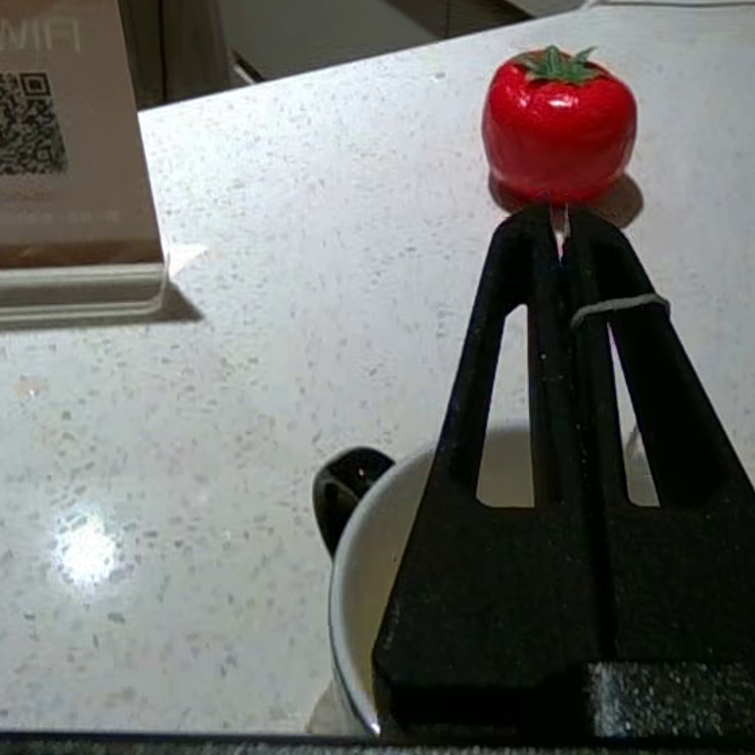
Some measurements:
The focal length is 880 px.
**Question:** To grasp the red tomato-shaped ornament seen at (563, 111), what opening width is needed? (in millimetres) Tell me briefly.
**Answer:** Somewhere near 72mm.

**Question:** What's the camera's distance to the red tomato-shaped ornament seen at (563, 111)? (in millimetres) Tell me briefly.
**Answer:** Its depth is about 406mm.

